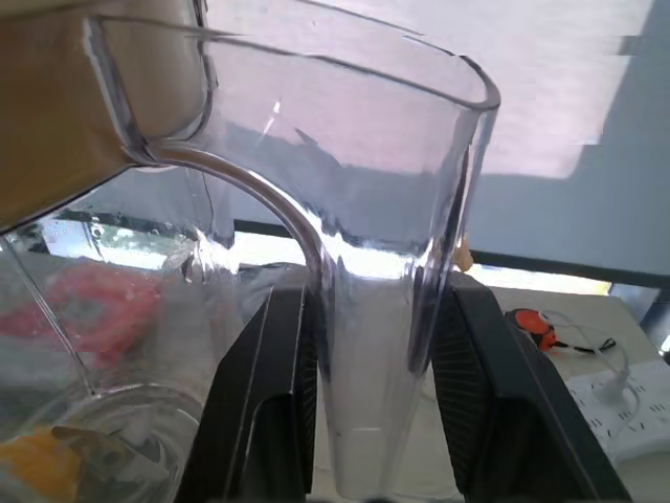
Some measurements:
(1) How far back from the lens is the spot at pixel 598,406? (in centimeters) A rough figure will do. Say it as you would aloud.
Solution: Forty-three centimetres.
(2) Which one is less deep in the scene, the spot at pixel 637,26 or the spot at pixel 222,378?
Solution: The spot at pixel 222,378.
(3) How far off is the spot at pixel 548,61 from whoever took this picture? (in centimeters) A rough figure will do. Say it as you would aloud.
Solution: Sixty-two centimetres.
(4) Could you estimate how far the spot at pixel 572,67 is from the camera? (in centimeters) A rough figure will do. Say it as you would aloud.
Solution: Sixty-two centimetres.
(5) Please give distance of the spot at pixel 598,406 from the spot at pixel 548,61. (in centimeters) A rough figure will do. Say it as you would aloud.
Solution: Fifty centimetres.
